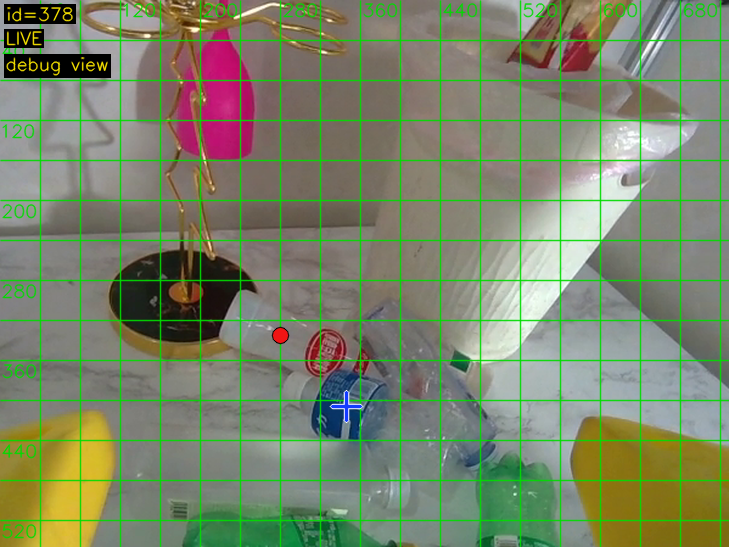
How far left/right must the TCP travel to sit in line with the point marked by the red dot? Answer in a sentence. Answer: The off-center distance of the point marked by the red dot from the gripper centerline is 2.4 inches left.
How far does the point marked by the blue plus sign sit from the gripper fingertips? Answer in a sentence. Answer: The Euclidean distance from the gripper fingertips to the point marked by the blue plus sign is 11.9 inches.
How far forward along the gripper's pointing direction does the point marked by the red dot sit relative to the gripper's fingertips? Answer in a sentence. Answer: Only counting the approach direction, the point marked by the red dot is forward of the fingertip plane by 11.7 inches.
